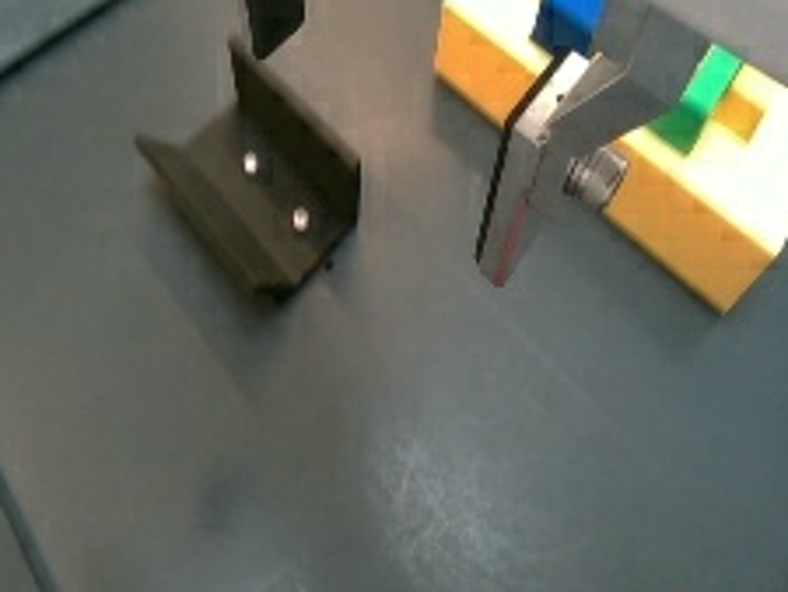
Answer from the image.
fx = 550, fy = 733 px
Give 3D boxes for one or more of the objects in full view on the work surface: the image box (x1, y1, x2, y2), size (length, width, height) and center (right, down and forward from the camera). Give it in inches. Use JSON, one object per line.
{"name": "black metal bracket", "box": [137, 39, 361, 298], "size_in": [4.6, 3.4, 1.7], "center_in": [-3.7, -2.5, 13.3]}

